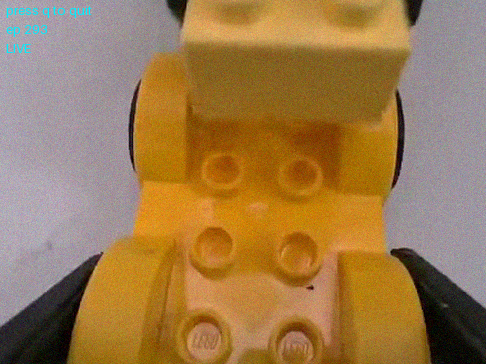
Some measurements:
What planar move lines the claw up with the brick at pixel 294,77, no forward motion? right by 0.6 cm, up by 4.9 cm
